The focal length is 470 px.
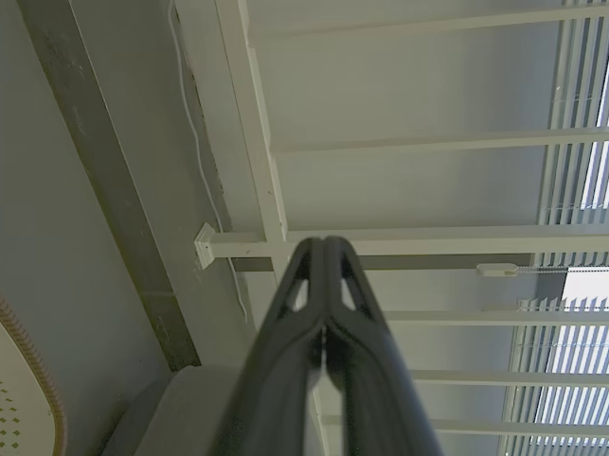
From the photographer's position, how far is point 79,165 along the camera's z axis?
70.4cm

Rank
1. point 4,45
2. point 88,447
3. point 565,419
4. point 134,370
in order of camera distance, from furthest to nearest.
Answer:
point 565,419
point 134,370
point 88,447
point 4,45

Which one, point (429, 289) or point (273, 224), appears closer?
point (273, 224)

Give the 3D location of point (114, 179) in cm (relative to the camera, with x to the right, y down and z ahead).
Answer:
(-29.9, -7.7, 72.3)

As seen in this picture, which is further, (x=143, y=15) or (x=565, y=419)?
(x=565, y=419)

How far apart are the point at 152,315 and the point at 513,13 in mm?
792

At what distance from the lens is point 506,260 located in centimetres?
101.4

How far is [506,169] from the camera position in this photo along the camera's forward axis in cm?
103.8

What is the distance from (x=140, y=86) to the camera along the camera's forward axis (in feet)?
2.47

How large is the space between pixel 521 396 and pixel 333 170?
2.391 feet

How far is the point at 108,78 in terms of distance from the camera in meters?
0.67

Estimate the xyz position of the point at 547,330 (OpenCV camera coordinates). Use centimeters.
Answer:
(54.5, 23.0, 102.0)

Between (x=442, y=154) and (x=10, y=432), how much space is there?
924 mm

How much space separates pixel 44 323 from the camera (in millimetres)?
630

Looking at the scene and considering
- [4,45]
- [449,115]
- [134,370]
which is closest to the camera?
[4,45]

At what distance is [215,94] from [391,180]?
0.45 m

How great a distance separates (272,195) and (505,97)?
0.53m

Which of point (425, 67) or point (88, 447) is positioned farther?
point (425, 67)

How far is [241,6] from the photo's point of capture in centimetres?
70.0

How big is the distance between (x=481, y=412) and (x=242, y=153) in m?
0.91

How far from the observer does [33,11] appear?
1.950 ft

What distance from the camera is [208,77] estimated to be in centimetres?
100.2

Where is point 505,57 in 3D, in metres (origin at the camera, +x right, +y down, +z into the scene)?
(0.402, -0.342, 0.909)
